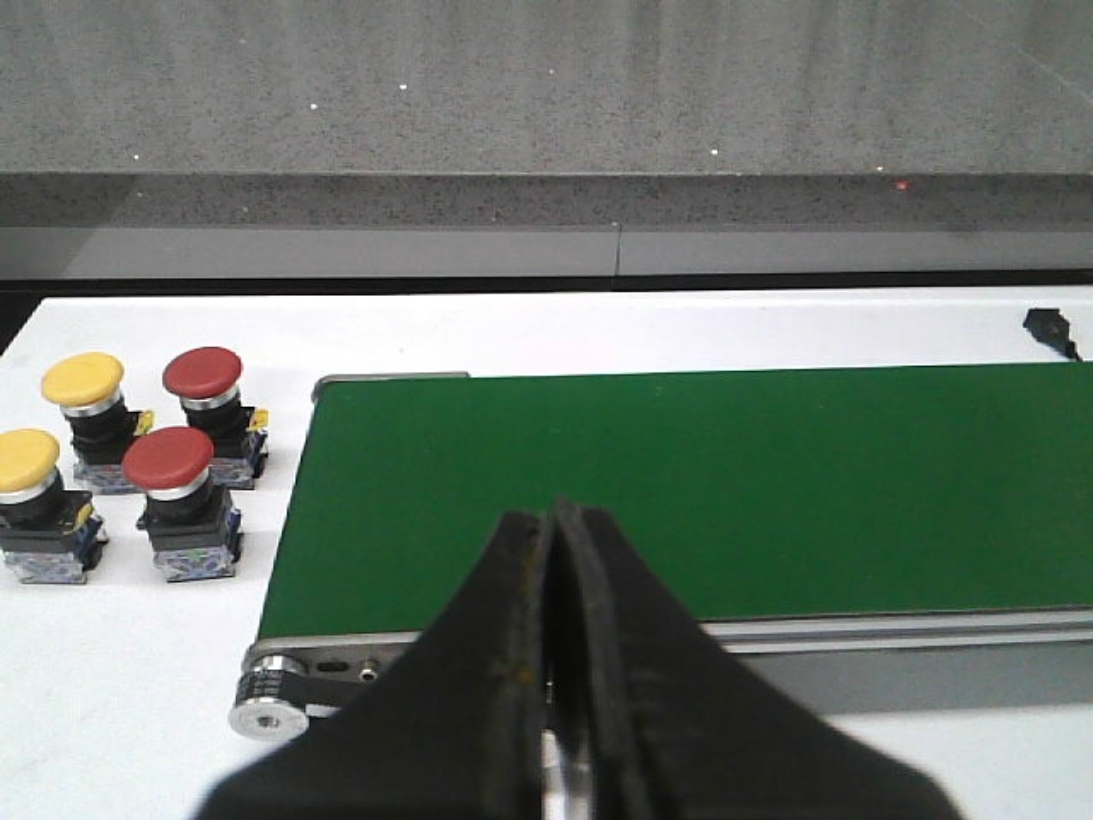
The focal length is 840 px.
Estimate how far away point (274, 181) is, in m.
0.561
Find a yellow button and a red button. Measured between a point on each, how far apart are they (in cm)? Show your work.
Yellow button: pixel (81, 380), depth: about 42.1 cm
Red button: pixel (207, 371), depth: about 42.9 cm
Gap across the image: about 6.0 cm
Depth gap = 42.9 - 42.1 = 0.8 cm
Distance = sqrt(gap across the image^2 + depth gap^2) = sqrt(6.0^2 + 0.8^2) = 6.1 cm
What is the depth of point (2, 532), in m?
0.390
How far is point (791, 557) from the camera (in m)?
0.348
